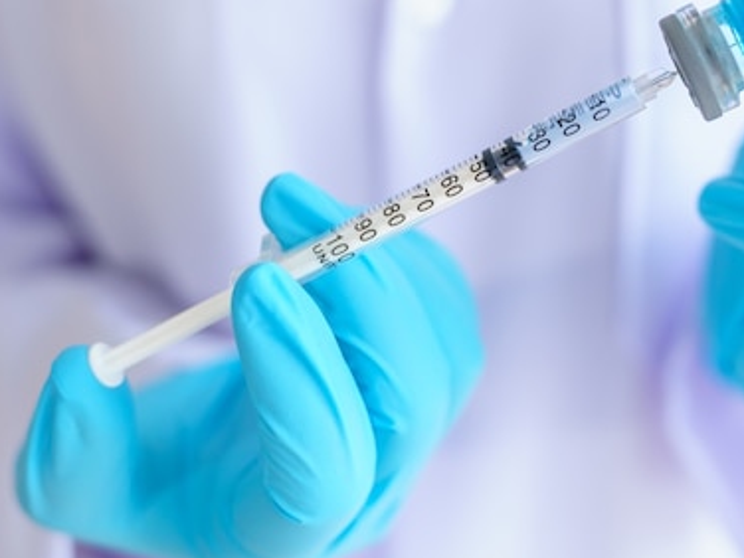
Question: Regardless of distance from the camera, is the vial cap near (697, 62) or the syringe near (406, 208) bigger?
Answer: the syringe

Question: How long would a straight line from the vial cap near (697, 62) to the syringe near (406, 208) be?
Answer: 58 millimetres

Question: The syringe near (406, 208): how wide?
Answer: 6 millimetres

